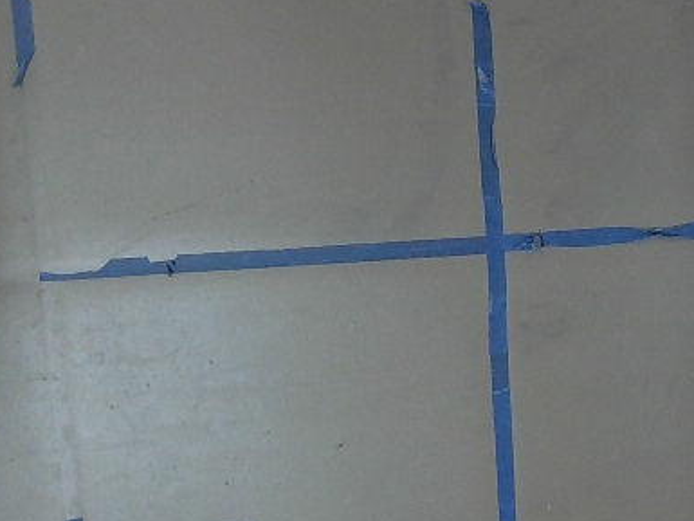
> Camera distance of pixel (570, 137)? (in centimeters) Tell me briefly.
The depth of pixel (570, 137) is 44.9 cm.
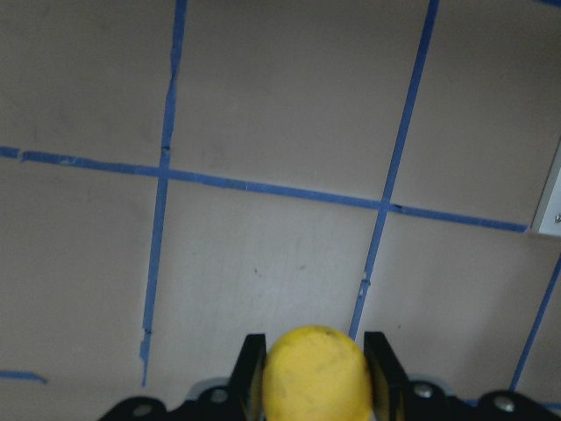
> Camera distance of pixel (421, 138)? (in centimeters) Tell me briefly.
The depth of pixel (421, 138) is 44.0 cm.
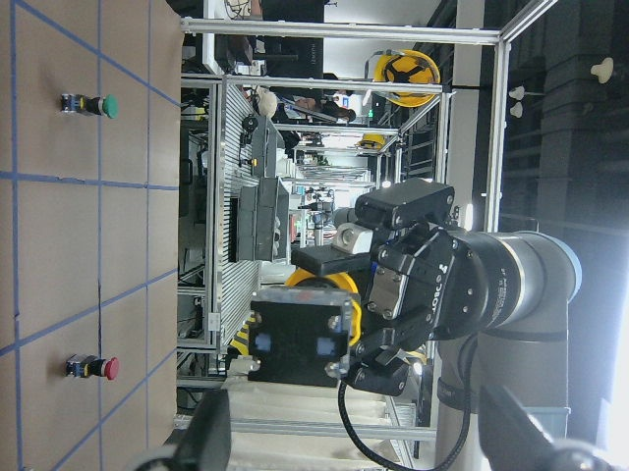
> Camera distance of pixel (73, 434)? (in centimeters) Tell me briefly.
The depth of pixel (73, 434) is 81.1 cm.
